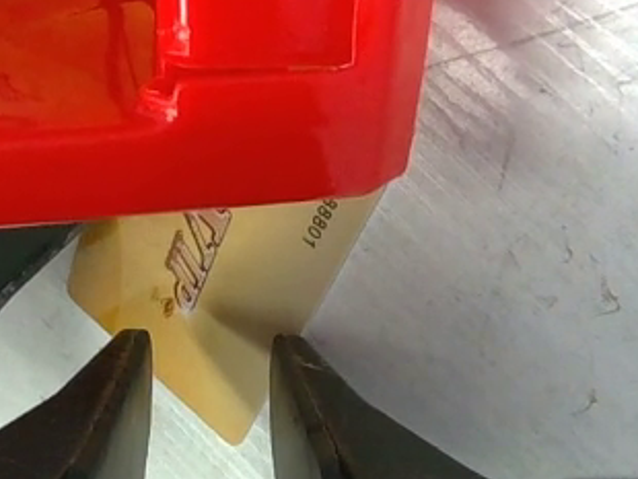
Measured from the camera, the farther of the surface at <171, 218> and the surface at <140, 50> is the surface at <171, 218>.
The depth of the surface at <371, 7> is 3.1 inches.
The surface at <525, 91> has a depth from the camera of 4.3 inches.
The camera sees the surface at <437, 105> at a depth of 4.6 inches.
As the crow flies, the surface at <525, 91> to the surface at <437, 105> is 0.5 inches.
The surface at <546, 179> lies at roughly 4.4 inches from the camera.
